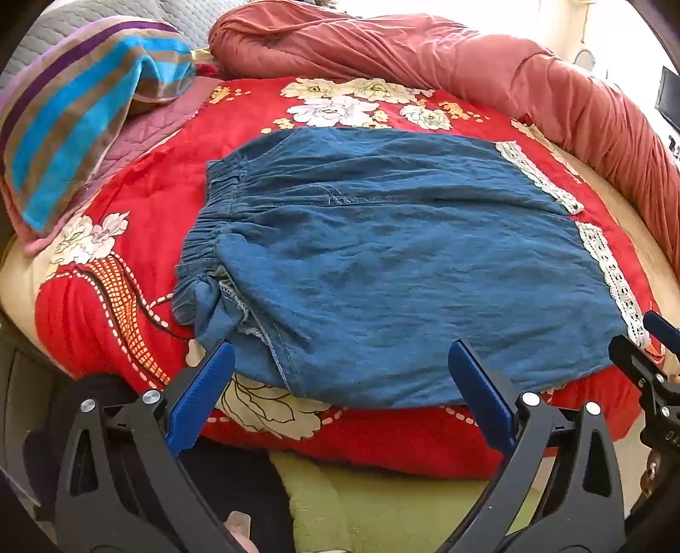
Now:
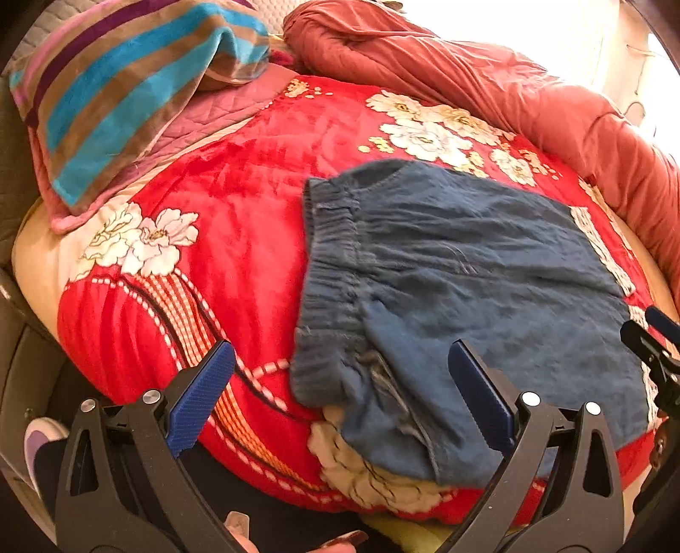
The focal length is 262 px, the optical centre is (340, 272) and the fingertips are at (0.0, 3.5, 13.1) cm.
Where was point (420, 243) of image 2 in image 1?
[293, 188]
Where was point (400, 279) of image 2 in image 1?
[263, 216]
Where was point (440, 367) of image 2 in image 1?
[294, 281]
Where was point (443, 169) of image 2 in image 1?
[334, 129]
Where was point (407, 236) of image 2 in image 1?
[282, 185]
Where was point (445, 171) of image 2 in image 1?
[335, 130]
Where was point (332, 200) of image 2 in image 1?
[223, 174]
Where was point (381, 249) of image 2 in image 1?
[251, 198]
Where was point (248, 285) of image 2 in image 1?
[155, 250]
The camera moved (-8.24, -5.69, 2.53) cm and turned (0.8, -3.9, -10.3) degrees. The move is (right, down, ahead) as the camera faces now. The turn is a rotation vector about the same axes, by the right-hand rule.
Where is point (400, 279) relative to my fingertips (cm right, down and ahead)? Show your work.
Match in image 1: (263, 216)
Lens distortion: small
With the camera's turn undone = (263, 216) rotated by (-0.8, 3.9, 10.3) degrees = (293, 210)
Shift in x = 293 - 400 = -107 px
Pixels from centre = 293 - 340 = -47 px
Depth = (focal length * move right - pixels from centre * move ahead) / shift = (262 * (-8.24) - (-47) * 2.53) / (-107) = (-2158.88 - (-118.91)) / (-107) = -2039.97 / (-107) = 19.1 cm
Right of the camera: about 4.5 cm
Down from the camera: about 0.6 cm
Offset = (right, down, depth) - fingertips = (4.5, 0.6, 19.1) - (0.0, 3.5, 13.1) = (4.5, -2.9, 6.0) cm
If I closed now, would that point be between the fingertips? no
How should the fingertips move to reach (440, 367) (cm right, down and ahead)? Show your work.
Match in image 1: (294, 281)
Lens distortion: too large to triangulate
Depth by eye: about 14.3 cm
Right of the camera: about 6.1 cm
Down from the camera: about 5.8 cm
Offset = (right, down, depth) - fingertips = (6.1, 5.8, 14.3) - (0.0, 3.5, 13.1) = (6.1, 2.3, 1.2) cm
If I closed now, would that point be between the fingertips? no
